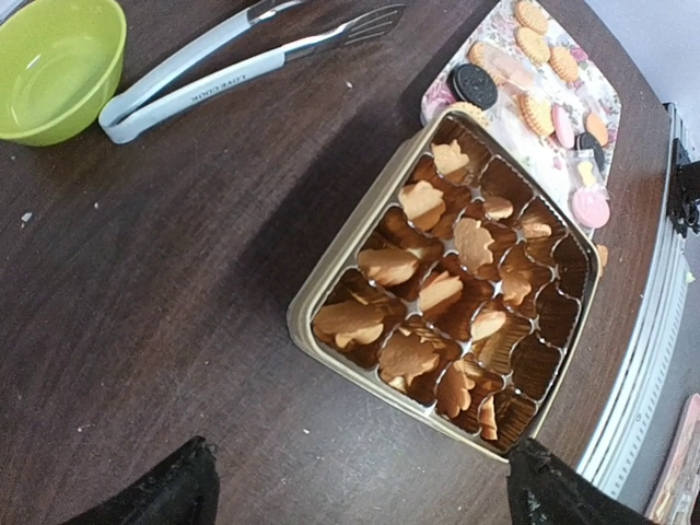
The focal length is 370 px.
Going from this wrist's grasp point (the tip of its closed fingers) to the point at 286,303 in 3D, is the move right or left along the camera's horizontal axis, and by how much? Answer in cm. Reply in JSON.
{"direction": "left", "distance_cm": 4.7}

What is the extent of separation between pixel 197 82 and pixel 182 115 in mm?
29

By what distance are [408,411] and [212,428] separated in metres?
0.12

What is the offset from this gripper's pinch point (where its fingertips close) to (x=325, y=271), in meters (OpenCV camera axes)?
(-0.019, -0.054, 0.098)

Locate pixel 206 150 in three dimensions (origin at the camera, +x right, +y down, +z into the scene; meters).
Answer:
(-0.101, -0.081, 0.218)

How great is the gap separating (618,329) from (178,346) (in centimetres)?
43.1

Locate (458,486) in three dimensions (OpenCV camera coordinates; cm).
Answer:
(8.1, 17.4, 26.1)

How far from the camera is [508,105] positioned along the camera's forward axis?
29.5cm

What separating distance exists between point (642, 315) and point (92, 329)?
55.5 centimetres

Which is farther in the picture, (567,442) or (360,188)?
(567,442)

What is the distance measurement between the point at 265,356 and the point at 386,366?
7.6 centimetres

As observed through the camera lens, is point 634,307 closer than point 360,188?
No

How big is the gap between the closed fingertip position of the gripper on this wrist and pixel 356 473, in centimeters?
16.5

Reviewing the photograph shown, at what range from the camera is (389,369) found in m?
0.21

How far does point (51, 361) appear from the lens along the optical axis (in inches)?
6.79

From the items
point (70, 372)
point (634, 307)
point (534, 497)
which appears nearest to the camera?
point (534, 497)

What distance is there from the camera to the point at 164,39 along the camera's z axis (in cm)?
21.1

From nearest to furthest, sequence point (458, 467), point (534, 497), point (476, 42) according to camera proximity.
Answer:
point (534, 497) → point (458, 467) → point (476, 42)

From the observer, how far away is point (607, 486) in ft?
1.08

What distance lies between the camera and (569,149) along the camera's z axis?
0.33m

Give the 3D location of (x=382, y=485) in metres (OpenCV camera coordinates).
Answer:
(0.016, 0.154, 0.239)

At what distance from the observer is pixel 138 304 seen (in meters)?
0.20

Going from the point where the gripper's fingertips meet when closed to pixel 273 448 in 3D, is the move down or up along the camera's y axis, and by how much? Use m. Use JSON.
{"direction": "down", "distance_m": 0.061}

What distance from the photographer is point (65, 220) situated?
18.3 cm

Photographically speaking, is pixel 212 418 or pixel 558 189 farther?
pixel 558 189

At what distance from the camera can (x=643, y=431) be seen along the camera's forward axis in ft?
1.18

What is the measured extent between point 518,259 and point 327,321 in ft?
0.46
